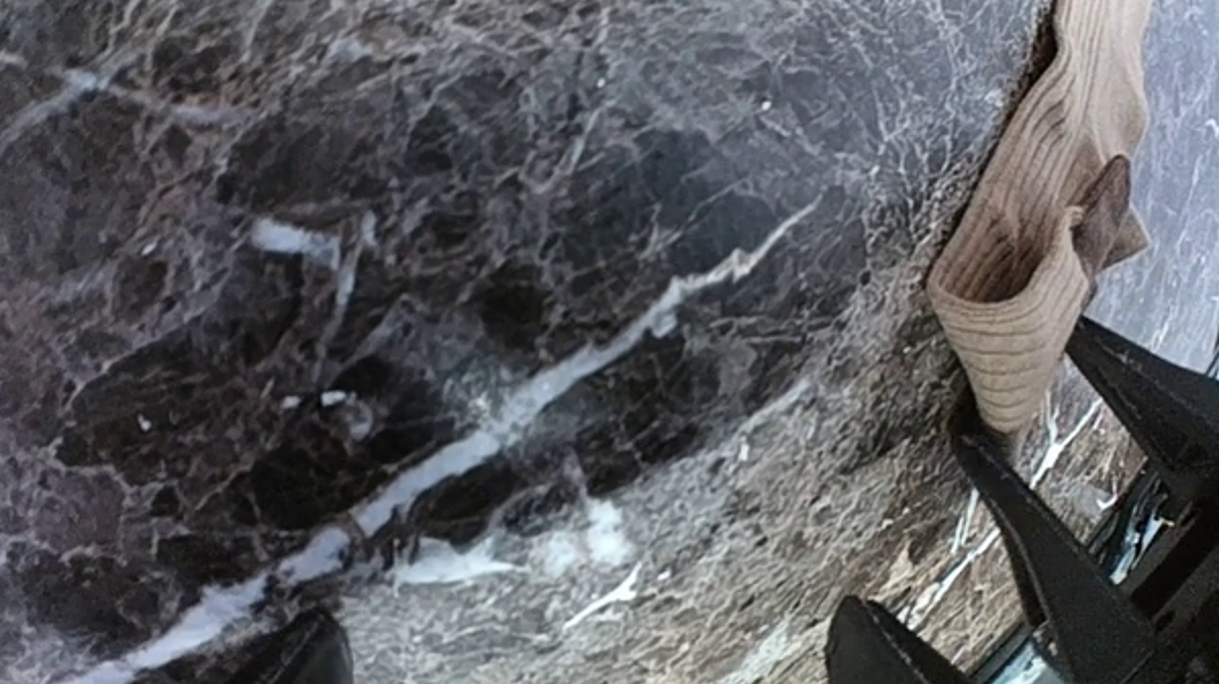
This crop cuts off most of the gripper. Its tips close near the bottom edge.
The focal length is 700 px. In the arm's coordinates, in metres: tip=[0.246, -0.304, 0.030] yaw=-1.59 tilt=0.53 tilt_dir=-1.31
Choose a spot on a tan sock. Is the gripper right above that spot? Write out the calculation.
Tan sock: at (1013, 313)
Where the gripper would land: (526, 574)
Error right in the picture ≈ 0.105 m
Error up in the picture ≈ 0.032 m
Picture right, in the arm's axes = (cos(yaw), sin(yaw)) = (cos(-1.59), sin(-1.59)) = (-0.019, -1.000)
Picture up, in the arm's axes = (-sin(yaw), cos(yaw)) = (1.000, -0.019)
Move = error right * picture right + error up * picture up = 0.105 * (-0.019, -1.000) + 0.032 * (1.000, -0.019) = (0.030, -0.106) m
Goal = tip + move = (0.246, -0.304) + (0.030, -0.106) = (0.276, -0.410) m
Distance to move = sqrt(0.030^2 + (-0.106)^2) = 0.110 m
Lined up (within 0.02 m)? 0.110 >= 0.02, so no
